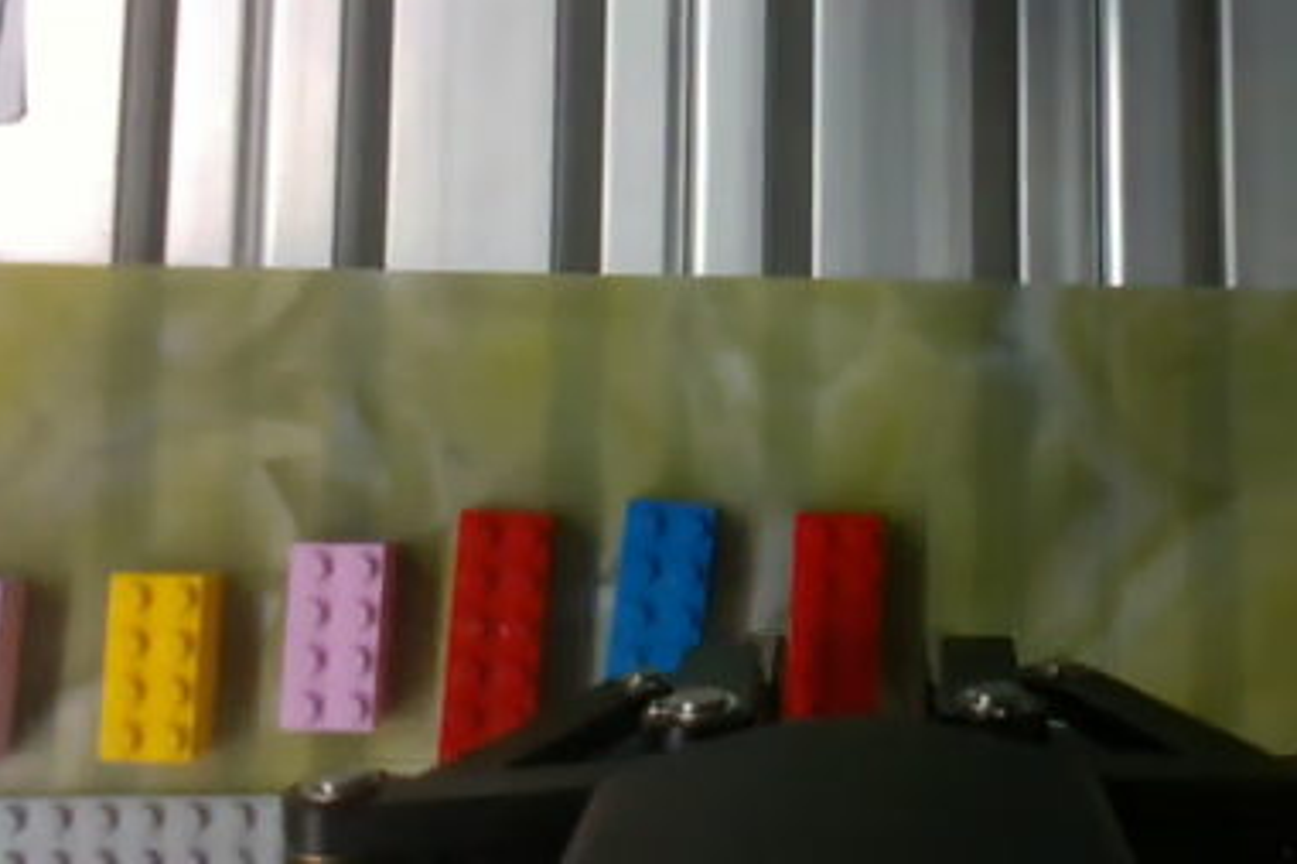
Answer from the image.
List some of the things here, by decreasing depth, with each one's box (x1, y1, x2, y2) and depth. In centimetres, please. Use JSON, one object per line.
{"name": "red lego brick", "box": [782, 512, 884, 721], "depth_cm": 27.6}
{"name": "blue lego brick", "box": [604, 499, 717, 680], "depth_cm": 27.4}
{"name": "red lego brick", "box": [440, 509, 553, 762], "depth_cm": 27.1}
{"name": "pink lego brick", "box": [280, 543, 396, 734], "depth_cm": 27.0}
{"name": "yellow lego brick", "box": [99, 574, 222, 765], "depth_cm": 26.9}

